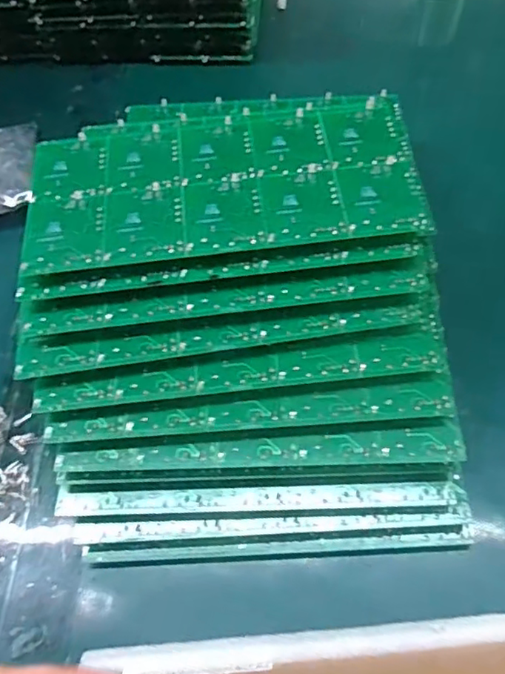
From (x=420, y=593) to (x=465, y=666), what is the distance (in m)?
0.077

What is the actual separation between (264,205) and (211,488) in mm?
165

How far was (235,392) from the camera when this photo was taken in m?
0.320

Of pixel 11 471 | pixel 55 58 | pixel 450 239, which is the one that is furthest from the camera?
pixel 55 58

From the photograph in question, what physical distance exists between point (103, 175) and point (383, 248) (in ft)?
0.572

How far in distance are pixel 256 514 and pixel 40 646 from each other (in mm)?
138

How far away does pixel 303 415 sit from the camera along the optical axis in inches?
12.47

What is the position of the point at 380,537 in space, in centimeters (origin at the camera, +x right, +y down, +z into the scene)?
(7.5, 11.6, 33.2)

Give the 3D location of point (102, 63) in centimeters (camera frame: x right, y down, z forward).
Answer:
(-15.9, -29.0, 60.1)

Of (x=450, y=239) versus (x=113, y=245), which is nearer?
(x=113, y=245)

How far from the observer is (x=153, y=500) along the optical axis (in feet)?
1.082

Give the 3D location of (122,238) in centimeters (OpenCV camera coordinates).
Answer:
(-7.3, -5.6, 32.0)

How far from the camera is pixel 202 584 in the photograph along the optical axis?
341 millimetres

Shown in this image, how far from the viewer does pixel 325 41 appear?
61.6 centimetres

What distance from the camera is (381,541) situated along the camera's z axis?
0.332 meters

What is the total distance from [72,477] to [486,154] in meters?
0.437

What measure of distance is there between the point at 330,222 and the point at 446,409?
0.122 meters

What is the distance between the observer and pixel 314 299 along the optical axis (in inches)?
12.54

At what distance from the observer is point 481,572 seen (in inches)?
13.02

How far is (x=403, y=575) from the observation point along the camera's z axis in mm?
337

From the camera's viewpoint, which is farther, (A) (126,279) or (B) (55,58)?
(B) (55,58)

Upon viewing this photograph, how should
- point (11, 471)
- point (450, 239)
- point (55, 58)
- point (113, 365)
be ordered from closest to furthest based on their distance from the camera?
point (113, 365) < point (11, 471) < point (450, 239) < point (55, 58)

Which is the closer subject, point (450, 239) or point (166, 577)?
point (166, 577)
